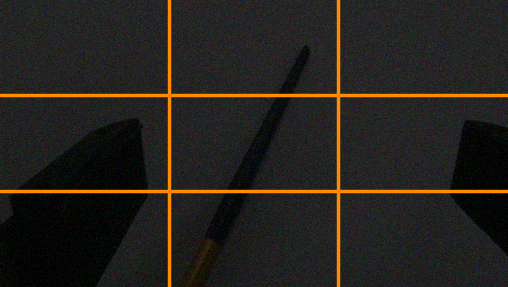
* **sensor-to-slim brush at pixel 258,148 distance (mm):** 152
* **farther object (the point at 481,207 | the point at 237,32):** point at 237,32
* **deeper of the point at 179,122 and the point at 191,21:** point at 191,21
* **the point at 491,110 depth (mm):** 181
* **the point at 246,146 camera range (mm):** 159
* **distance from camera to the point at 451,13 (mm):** 208
